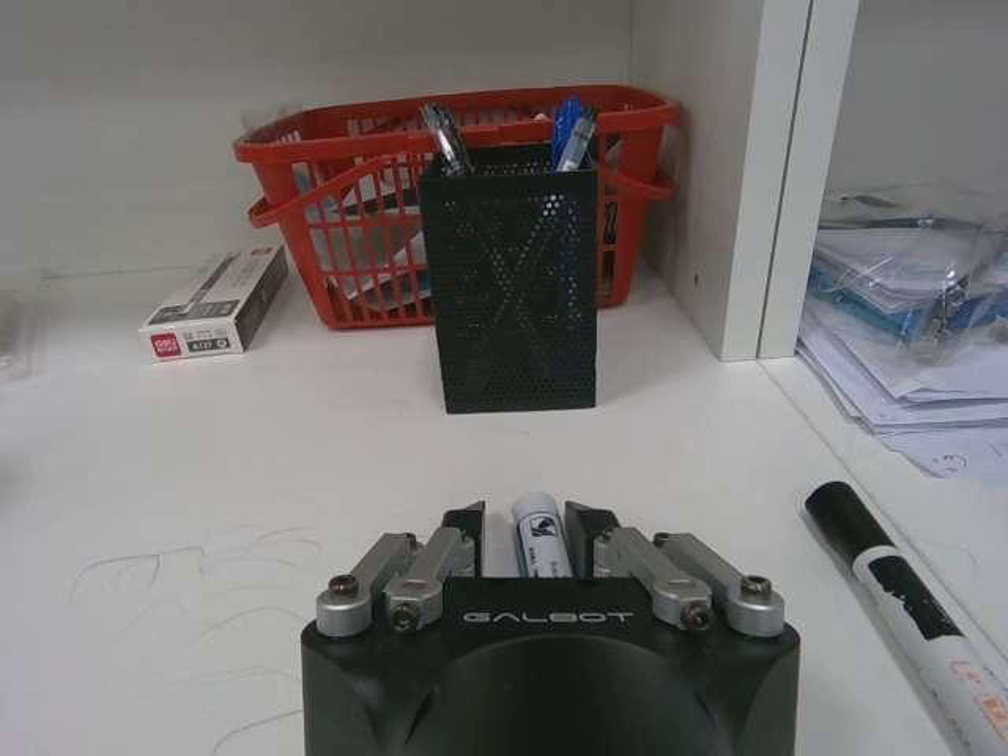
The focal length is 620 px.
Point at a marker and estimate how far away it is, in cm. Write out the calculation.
Position in the image: (536, 537)
Edge pixels: (519, 541), (561, 533)
Span in the image = √((561 − 519)² + (541 − 533)²) = 43 px
Actual span ≈ 1.4 cm
Distance from the camera = focal length × actual span ÷ span in the image = 620 × 1.4 ÷ 43 = 20.2 cm
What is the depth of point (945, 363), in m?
0.271
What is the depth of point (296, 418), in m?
0.306
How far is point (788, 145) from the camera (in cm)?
26.7
